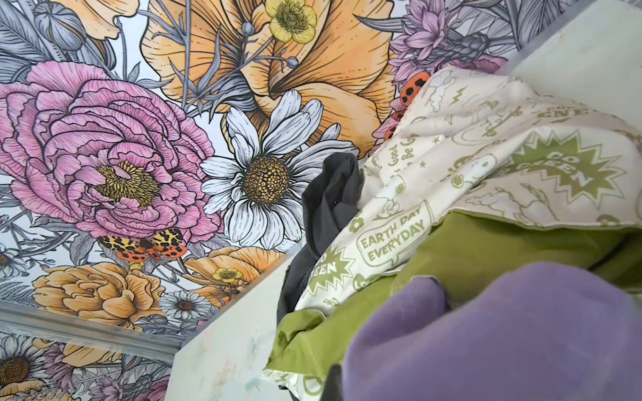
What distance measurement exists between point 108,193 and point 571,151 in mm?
643

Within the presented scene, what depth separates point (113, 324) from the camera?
0.857m

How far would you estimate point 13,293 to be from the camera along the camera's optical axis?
2.433ft

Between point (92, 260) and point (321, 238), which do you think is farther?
point (92, 260)

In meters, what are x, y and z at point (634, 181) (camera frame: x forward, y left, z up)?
(0.156, -0.168, 0.010)

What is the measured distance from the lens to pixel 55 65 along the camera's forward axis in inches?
16.95

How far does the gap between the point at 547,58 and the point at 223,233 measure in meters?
0.595

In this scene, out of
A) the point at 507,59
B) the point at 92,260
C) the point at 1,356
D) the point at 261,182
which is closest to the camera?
the point at 507,59

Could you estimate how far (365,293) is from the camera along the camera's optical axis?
0.258m

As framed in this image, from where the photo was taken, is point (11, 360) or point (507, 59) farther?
point (11, 360)

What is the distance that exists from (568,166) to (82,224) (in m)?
0.728

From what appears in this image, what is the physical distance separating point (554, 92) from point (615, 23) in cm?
8.8

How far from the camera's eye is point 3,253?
65.7cm

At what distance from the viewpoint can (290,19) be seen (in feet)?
1.301

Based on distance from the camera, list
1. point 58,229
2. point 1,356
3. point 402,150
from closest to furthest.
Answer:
point 402,150, point 58,229, point 1,356

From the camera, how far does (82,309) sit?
80.2 centimetres

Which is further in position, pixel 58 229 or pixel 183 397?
pixel 183 397

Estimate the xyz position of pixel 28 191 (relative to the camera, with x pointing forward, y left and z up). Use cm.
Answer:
(56.2, 47.4, 1.4)

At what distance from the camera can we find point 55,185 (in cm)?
55.6

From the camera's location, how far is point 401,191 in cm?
30.6

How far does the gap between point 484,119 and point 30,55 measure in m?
0.536

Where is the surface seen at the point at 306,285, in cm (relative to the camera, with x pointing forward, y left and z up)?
(35.0, 1.4, -8.7)

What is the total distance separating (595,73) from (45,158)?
742 millimetres
